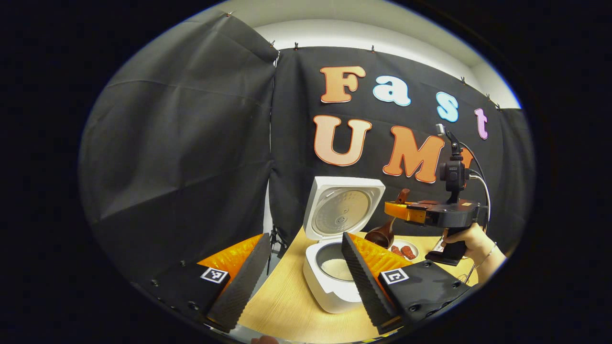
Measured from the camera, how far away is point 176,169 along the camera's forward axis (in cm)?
34.5

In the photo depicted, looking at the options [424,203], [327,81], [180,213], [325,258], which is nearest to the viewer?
[424,203]

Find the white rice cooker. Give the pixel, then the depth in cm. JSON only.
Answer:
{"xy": [332, 282], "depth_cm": 29.8}

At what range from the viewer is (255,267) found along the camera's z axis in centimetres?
9.7

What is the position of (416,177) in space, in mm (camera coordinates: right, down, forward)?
(608, 22, 694)

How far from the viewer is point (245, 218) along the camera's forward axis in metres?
0.78

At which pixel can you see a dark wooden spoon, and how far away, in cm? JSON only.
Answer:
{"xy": [382, 234], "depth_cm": 28.9}

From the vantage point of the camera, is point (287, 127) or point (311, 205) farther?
point (287, 127)

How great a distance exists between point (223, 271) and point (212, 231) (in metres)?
0.63

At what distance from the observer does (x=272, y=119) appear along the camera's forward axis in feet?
2.76

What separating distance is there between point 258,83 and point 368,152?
2.388ft

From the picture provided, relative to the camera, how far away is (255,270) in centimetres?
9.7

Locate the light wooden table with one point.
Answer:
(287, 306)

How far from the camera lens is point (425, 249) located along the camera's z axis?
1.739ft

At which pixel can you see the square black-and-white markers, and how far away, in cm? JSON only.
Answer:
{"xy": [394, 276], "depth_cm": 5.9}

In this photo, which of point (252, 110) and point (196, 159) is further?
point (252, 110)

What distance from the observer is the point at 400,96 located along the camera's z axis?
635 millimetres

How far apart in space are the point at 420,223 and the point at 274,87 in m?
1.00

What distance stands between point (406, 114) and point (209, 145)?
0.95m

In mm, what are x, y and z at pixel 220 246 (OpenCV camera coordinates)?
(-427, 409, 583)

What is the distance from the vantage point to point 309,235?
0.45 meters
